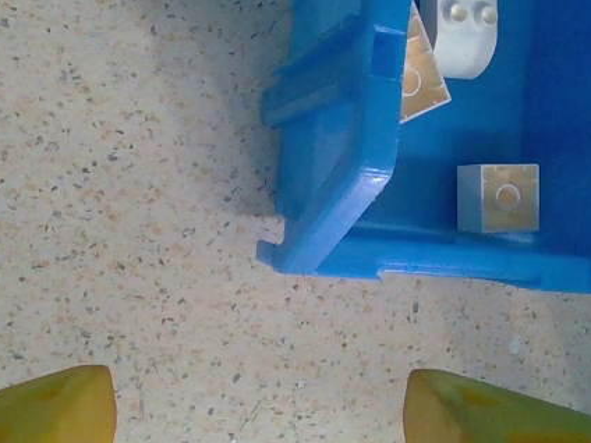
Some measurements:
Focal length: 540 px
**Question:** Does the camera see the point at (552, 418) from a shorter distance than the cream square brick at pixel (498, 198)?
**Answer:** Yes

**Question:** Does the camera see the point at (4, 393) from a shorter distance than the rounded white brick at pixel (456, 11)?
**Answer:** Yes

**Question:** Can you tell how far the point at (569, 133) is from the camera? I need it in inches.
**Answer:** About 9.6 inches

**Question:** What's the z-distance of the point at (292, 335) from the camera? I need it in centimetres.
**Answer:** About 25.7 centimetres

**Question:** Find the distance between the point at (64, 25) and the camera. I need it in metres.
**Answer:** About 0.215 metres

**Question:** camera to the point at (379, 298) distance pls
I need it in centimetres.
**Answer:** About 27.0 centimetres

